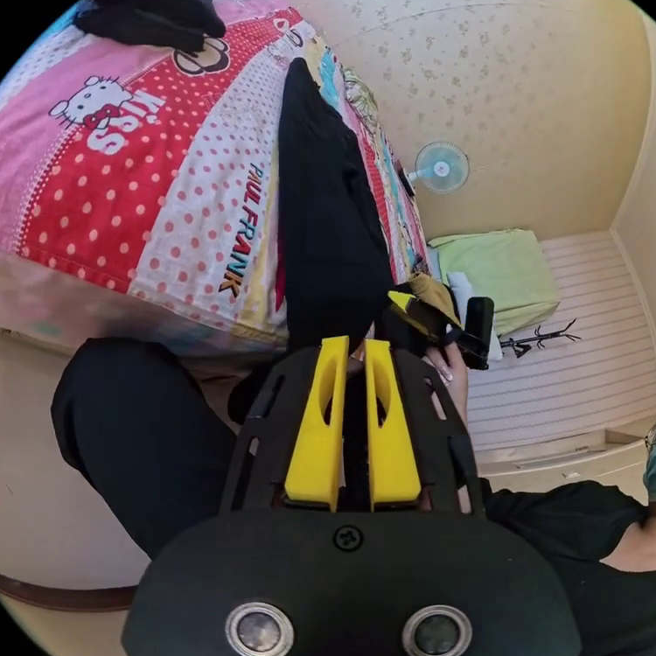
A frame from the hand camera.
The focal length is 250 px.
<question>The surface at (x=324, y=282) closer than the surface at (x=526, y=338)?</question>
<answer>yes</answer>
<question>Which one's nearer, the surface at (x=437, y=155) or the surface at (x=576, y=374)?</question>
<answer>Going with the surface at (x=437, y=155).</answer>
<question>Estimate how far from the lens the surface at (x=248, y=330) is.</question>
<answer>That's 0.33 m.</answer>
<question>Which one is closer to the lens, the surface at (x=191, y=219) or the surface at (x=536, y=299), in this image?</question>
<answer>The surface at (x=191, y=219), by the look of it.</answer>
